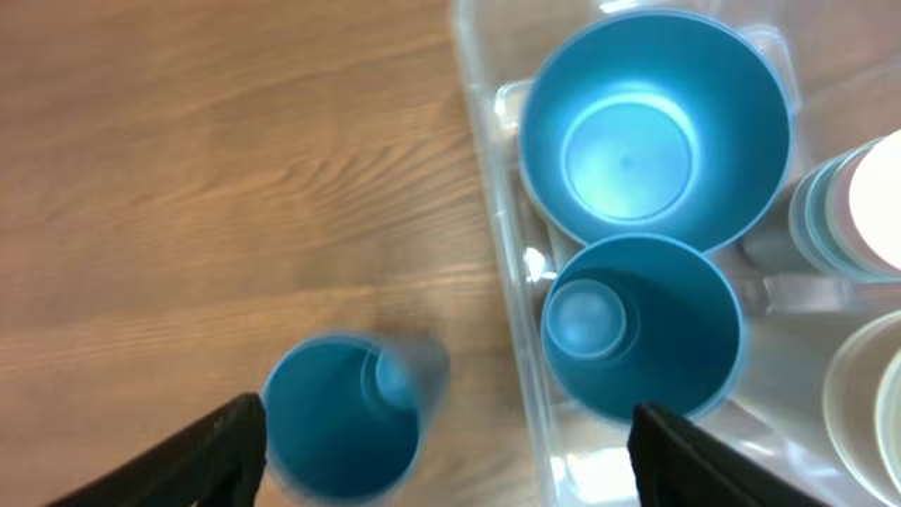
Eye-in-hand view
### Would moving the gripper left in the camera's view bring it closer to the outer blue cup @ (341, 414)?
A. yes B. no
A

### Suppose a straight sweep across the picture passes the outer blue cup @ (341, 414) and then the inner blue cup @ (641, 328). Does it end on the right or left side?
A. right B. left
A

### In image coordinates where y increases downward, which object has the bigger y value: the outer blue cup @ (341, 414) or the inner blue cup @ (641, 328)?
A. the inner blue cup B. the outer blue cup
B

